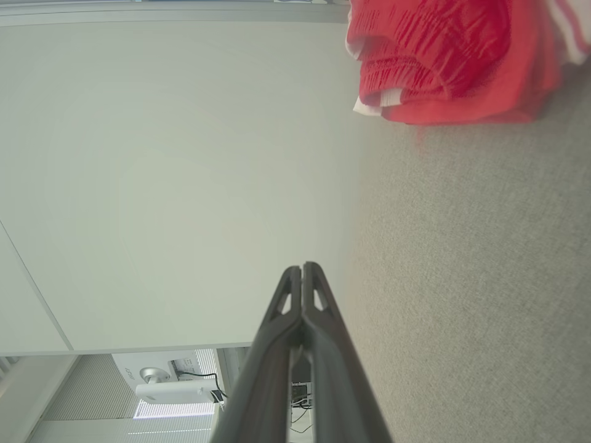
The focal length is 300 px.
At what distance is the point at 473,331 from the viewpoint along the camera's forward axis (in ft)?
0.64

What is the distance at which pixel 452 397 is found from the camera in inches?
8.88

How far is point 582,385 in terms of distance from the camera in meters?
0.13

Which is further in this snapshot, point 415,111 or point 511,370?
point 415,111

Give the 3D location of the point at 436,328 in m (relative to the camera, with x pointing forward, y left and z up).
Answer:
(0.239, -0.116, -0.088)

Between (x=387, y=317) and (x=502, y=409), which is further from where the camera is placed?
(x=387, y=317)

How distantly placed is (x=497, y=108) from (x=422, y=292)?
16.6 cm

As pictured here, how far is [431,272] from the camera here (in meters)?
0.24

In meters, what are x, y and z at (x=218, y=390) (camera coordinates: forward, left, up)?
(1.275, 0.343, -0.745)

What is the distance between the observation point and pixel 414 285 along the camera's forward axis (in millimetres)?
277

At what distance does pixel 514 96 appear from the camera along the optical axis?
13.1 cm

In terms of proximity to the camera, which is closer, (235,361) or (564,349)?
(564,349)

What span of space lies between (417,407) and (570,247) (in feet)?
0.74

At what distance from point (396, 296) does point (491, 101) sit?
0.23 m

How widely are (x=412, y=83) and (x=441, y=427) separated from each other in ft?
0.90

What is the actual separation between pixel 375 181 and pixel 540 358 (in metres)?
0.24

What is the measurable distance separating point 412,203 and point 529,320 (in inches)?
5.36

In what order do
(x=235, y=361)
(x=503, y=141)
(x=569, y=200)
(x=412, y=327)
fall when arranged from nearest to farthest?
(x=569, y=200) → (x=503, y=141) → (x=412, y=327) → (x=235, y=361)

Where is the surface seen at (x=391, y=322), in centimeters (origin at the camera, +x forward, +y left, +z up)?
(33.5, -11.0, -11.6)

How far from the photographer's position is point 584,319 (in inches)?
4.99

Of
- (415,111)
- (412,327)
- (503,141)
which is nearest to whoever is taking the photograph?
(503,141)

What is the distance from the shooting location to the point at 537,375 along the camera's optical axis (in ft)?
0.49

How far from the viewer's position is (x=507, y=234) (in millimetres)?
166
